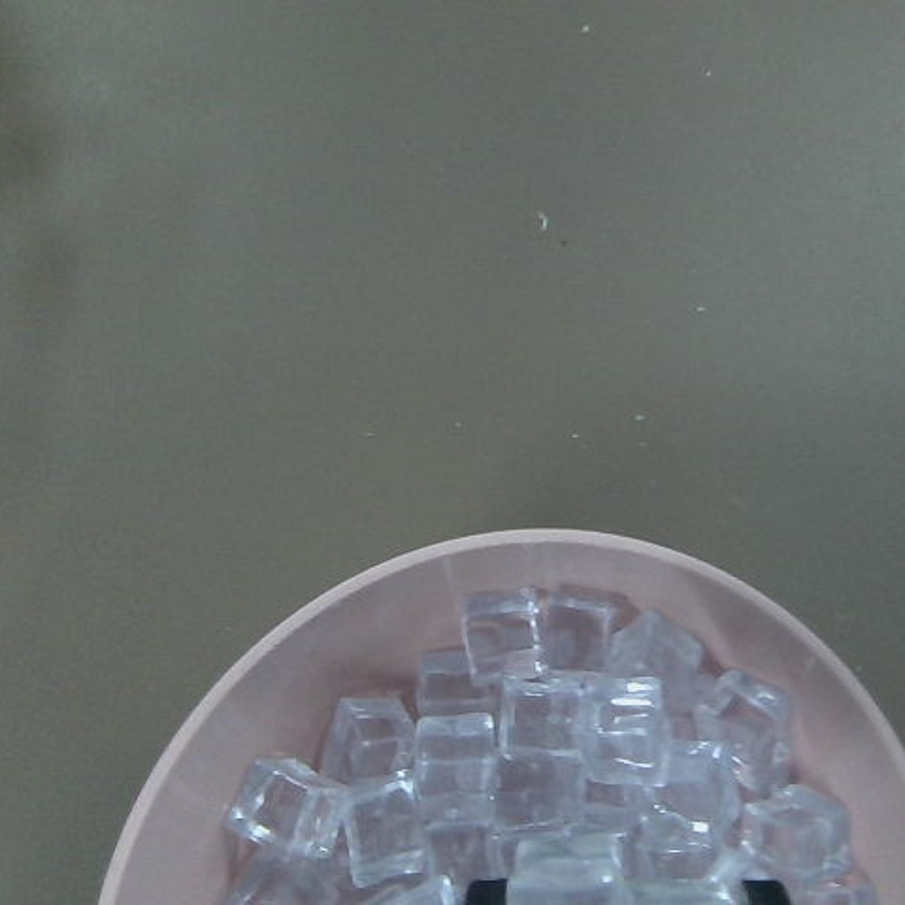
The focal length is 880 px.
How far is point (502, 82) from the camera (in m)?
0.38
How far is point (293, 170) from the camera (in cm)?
35.8
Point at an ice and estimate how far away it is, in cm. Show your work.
Location: (745, 711)
Edges: (717, 681), (789, 770)
Size in pixels = √((789 - 717)² + (770 - 681)²) = 114 px
Real size ≈ 3.3 cm
Distance from the camera = focal length · real size / size in pixels = 880 · 3.3 / 114 = 25.5 cm
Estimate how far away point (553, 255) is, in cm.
36.3
